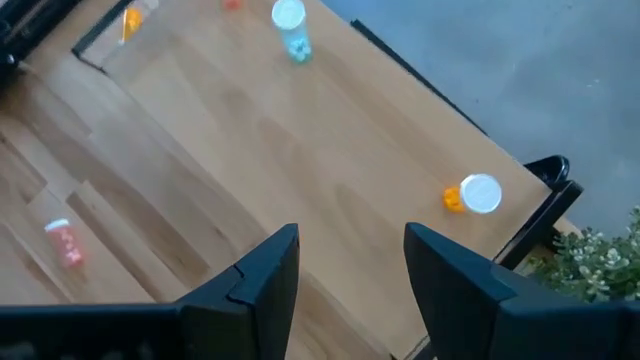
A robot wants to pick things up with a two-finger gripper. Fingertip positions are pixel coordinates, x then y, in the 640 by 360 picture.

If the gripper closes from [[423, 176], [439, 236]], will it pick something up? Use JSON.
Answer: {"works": false, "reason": "slips"}

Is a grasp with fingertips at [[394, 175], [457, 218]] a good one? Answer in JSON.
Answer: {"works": false, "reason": "finger_hits_object"}

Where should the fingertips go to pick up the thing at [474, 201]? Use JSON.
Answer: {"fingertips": [[459, 167], [476, 227]]}

